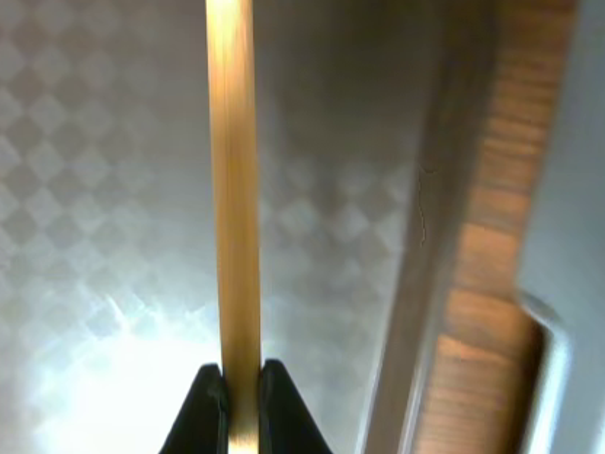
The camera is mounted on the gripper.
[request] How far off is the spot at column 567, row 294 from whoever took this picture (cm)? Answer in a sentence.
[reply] From where the picture was taken, the spot at column 567, row 294 is about 15.6 cm away.
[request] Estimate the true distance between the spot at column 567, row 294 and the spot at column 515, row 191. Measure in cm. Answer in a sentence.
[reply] From the spot at column 567, row 294 to the spot at column 515, row 191 it is 4.2 cm.
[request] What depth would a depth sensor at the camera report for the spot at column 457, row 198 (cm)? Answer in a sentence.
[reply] In this image, the depth of the spot at column 457, row 198 is roughly 17.6 cm.
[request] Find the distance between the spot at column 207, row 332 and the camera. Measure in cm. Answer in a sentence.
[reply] Relative to the camera, the spot at column 207, row 332 sits at a depth of 18.3 cm.
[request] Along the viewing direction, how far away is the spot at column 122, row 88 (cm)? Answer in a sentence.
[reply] The spot at column 122, row 88 is at a depth of 16.6 cm.
